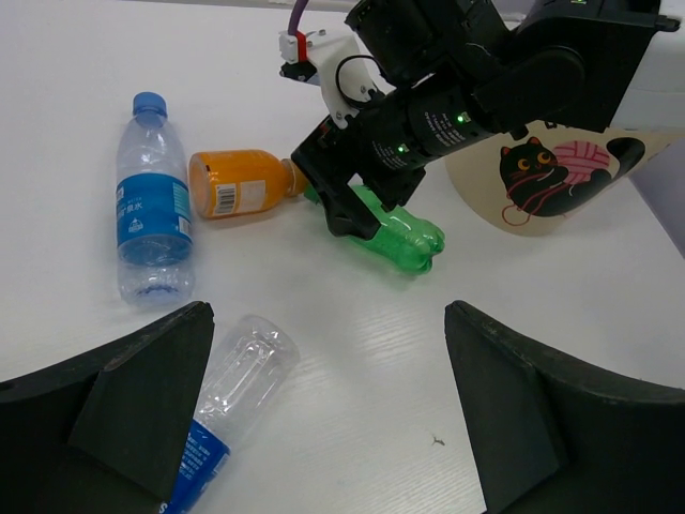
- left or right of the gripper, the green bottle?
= right
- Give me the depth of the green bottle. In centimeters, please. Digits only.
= 44.3
